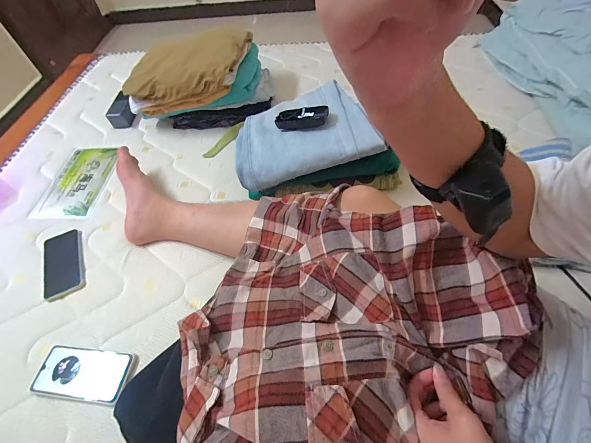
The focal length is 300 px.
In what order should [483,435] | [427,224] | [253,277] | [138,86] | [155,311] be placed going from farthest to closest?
[138,86]
[155,311]
[253,277]
[427,224]
[483,435]

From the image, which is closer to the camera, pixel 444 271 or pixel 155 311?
pixel 444 271

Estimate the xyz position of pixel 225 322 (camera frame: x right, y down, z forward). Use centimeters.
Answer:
(-9.4, 13.7, 40.5)

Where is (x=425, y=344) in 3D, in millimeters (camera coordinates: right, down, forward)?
(164, 155, 378)

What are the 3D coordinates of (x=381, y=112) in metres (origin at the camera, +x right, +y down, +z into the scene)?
(0.059, -0.075, 0.206)

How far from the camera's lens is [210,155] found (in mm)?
803

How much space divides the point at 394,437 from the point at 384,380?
55 mm

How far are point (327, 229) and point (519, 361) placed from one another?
0.929ft

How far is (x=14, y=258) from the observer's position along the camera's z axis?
64.6 cm

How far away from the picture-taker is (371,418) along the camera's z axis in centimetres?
31.3

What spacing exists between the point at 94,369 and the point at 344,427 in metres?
0.428

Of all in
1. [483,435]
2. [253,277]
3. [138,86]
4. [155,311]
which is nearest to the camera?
[483,435]

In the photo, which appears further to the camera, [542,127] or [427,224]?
[542,127]

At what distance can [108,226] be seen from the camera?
0.690 meters

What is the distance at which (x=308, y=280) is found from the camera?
45.1cm

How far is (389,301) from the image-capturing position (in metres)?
0.395

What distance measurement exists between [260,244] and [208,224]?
129 mm

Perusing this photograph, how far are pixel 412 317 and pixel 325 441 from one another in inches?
7.05

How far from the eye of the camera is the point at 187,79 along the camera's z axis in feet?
2.464

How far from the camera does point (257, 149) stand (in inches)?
24.26

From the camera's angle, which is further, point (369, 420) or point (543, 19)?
point (543, 19)

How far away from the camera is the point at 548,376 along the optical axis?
0.345 meters

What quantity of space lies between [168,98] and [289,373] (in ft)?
2.445
